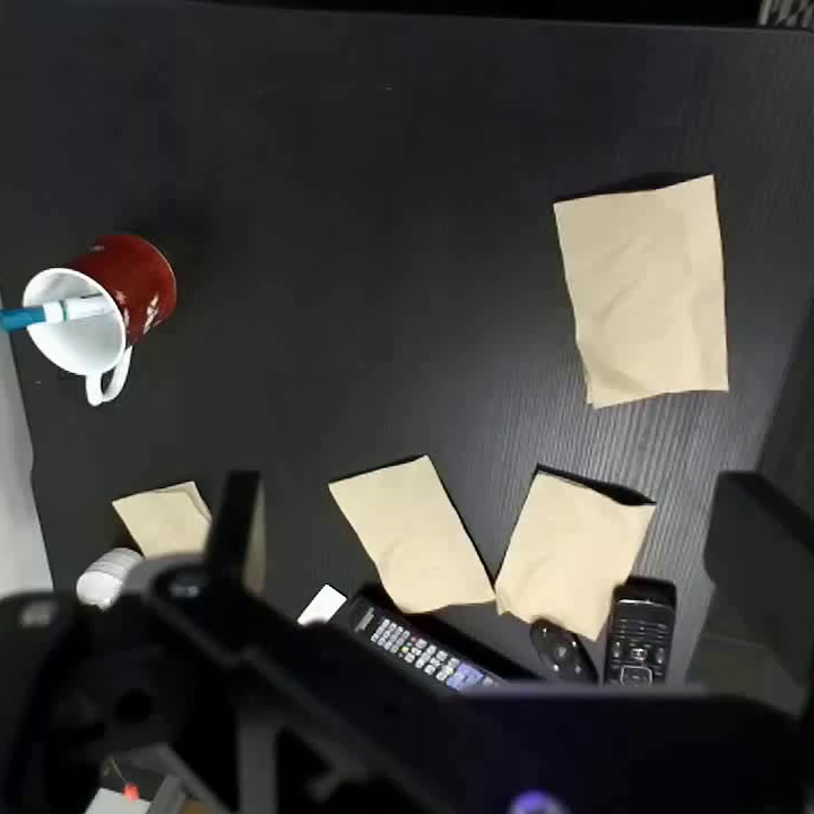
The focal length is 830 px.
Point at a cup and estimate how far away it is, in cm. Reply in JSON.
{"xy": [122, 273], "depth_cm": 67.5}
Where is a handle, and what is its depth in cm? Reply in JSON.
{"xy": [97, 397], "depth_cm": 74.2}
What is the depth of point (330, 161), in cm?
63.2
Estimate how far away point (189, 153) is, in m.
0.657
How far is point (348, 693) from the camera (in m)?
0.087
